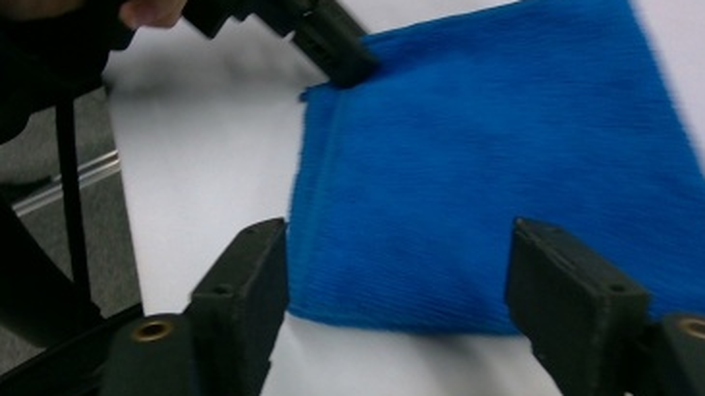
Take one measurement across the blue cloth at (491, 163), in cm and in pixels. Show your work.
True size ≈ 15.9 cm
Opposite edges: (300, 171), (694, 156)
Size in pixels = √((694 − 300)² + (171 − 156)²) = 394 px
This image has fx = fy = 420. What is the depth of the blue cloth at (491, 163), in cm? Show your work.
Depth = focal length × true size / size in pixels = 420 × 15.9 / 394 = 16.9 cm
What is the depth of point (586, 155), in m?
0.172
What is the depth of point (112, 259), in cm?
83.3
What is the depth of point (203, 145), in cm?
21.9
